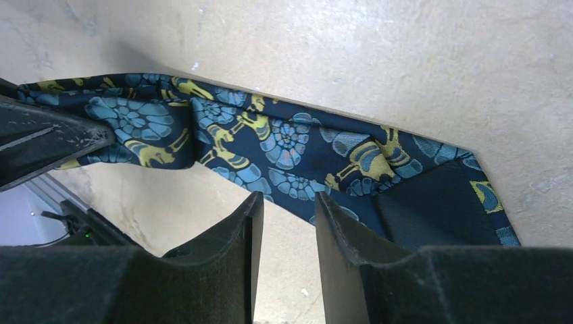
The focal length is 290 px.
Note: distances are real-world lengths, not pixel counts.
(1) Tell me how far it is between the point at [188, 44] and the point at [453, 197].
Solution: About 188 mm.
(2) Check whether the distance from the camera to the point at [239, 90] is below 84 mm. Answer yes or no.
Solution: No.
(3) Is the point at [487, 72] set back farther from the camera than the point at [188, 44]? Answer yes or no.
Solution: No.
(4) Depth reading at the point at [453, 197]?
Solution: About 133 mm.
